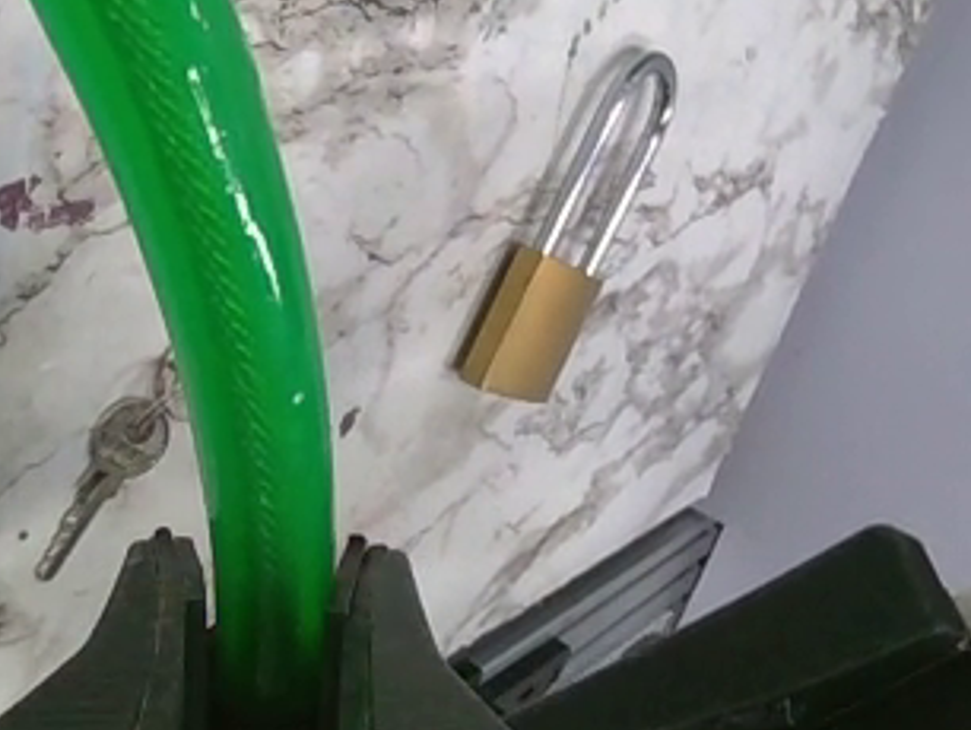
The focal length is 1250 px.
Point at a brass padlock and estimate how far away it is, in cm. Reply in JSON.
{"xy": [537, 299], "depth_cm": 37.9}
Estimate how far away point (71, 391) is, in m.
0.25
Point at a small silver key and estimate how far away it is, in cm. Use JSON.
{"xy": [128, 436], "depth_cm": 26.9}
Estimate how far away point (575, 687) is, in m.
0.21
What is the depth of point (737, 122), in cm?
48.7
